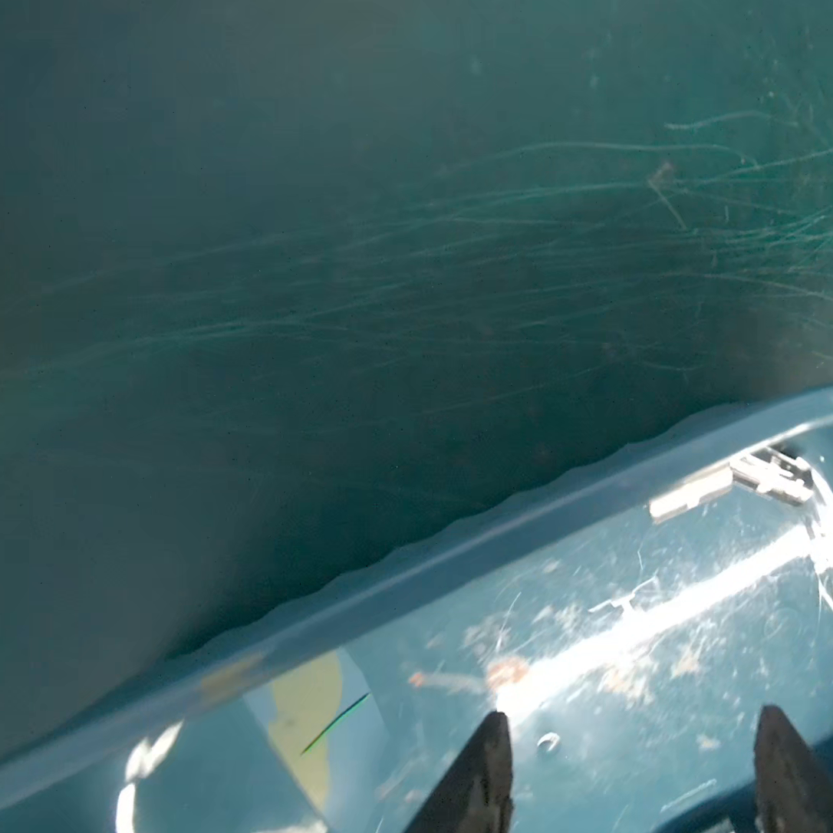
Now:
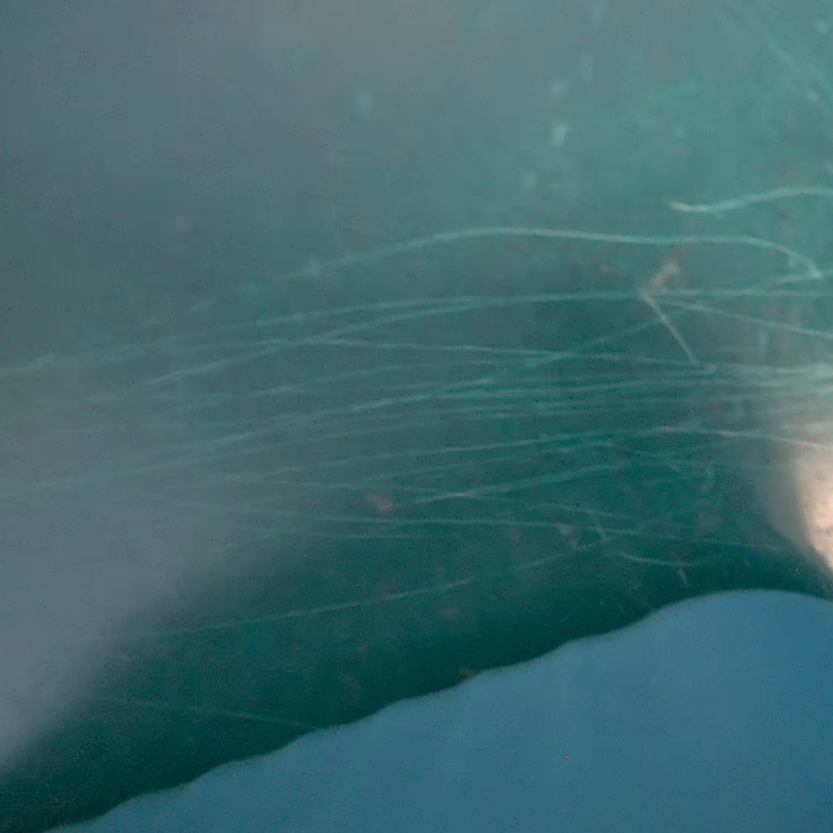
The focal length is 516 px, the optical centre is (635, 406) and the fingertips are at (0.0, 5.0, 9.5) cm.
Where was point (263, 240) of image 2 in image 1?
[411, 154]
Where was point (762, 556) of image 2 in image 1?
[735, 362]
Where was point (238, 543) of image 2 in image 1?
[390, 361]
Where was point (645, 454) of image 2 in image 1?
[656, 291]
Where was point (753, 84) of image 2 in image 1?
[710, 48]
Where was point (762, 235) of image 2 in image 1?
[722, 142]
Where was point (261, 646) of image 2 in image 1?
[404, 437]
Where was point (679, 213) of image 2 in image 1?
[669, 130]
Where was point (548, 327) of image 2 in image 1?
[591, 206]
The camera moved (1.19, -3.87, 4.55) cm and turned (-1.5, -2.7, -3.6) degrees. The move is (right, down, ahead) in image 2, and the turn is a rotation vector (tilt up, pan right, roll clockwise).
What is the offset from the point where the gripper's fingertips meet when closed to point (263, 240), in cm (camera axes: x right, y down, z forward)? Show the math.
Match in image 1: (411, 154)
Lens distortion: small
With the camera's turn undone = (411, 154) rotated by (1.5, 2.7, 3.6) degrees = (453, 129)
Disparity in x = 453 - 263 = 190 px
Pixels from centre = 453 - 635 = -182 px
Depth = (focal length * move right - pixels from centre * move ahead) / disparity = (516 * 1.19 - (-182) * 4.55) / 190 = (614.04 - (-828.1)) / 190 = 1442.14 / 190 = 7.6 cm
Right of the camera = (x - centre x) * depth / focal length = (263 - 635) * 7.6 / 516 = -5.5 cm
Down from the camera = (y - centre y) * depth / focal length = (240 - 406) * 7.6 / 516 = -2.4 cm
Offset = (right, down, depth) - fingertips = (-5.5, -2.4, 7.6) - (0.0, 5.0, 9.5) = (-5.5, -7.4, -1.9) cm
Would the fingertips close on that exact spot? no
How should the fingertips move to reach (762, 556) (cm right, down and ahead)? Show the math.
Match in image 1: (735, 362)
Lens distortion: small
With the camera's turn undone = (735, 362) rotated by (1.5, 2.7, 3.6) degrees = (764, 355)
Disparity in y = 355 - 556 = -201 px
Pixels from centre = 355 - 406 = -51 px
Depth = (focal length * move down - pixels from centre * move ahead) / disparity = (516 * (-3.87) - (-51) * 4.55) / (-201) = (-1996.92 - (-232.05)) / (-201) = -1764.87 / (-201) = 8.8 cm
Right of the camera ≈ 2.2 cm
Down from the camera ≈ 2.4 cm
Offset = (right, down, depth) - fingertips = (2.2, 2.4, 8.8) - (0.0, 5.0, 9.5) = (2.2, -2.6, -0.7) cm
Would the fingertips close on that exact spot? no
